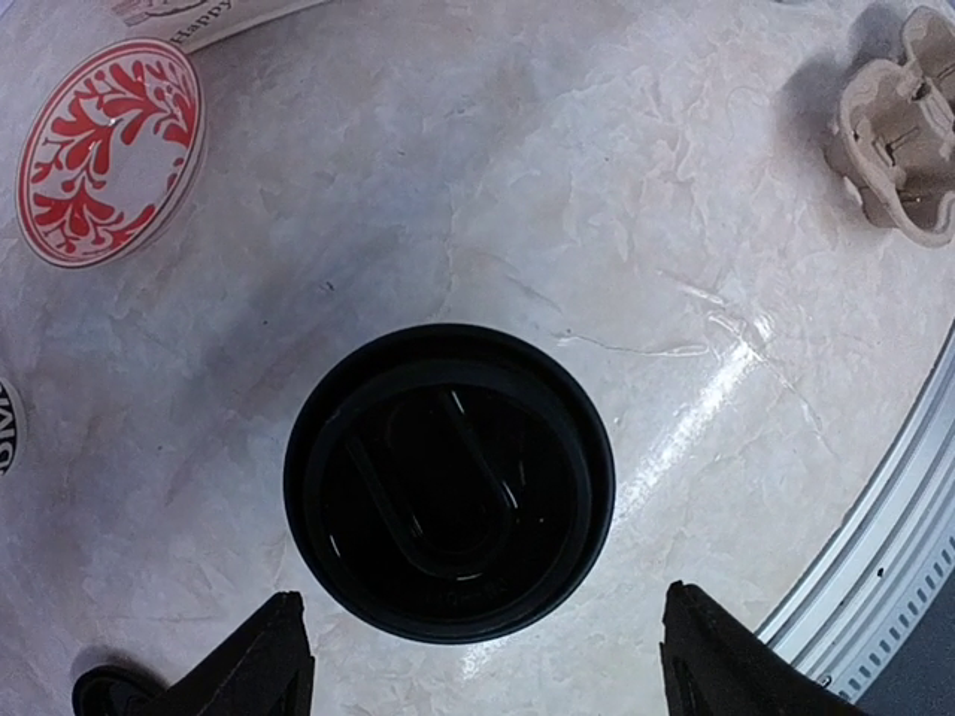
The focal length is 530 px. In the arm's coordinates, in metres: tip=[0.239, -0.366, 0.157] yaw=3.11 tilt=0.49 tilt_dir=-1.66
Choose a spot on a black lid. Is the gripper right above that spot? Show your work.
Black lid: at (449, 463)
Where the gripper would land: (480, 568)
Offset right in the picture ~ -0.007 m
Offset up in the picture ~ 0.028 m
Picture right, in the arm's axes = (cos(yaw), sin(yaw)) = (cos(3.11), sin(3.11)) = (-1.000, 0.032)
Picture up, in the arm's axes = (-sin(yaw), cos(yaw)) = (-0.032, -1.000)
Move = offset right * picture right + offset up * picture up = -0.007 * (-1.000, 0.032) + 0.028 * (-0.032, -1.000) = (0.006, -0.028) m
Goal = tip + move = (0.239, -0.366) + (0.006, -0.028) = (0.245, -0.394) m
Length of the move = sqrt(0.006**2 + (-0.028)**2) = 0.029 m
Lined up (within 0.02 m)? 0.029 >= 0.02, so no
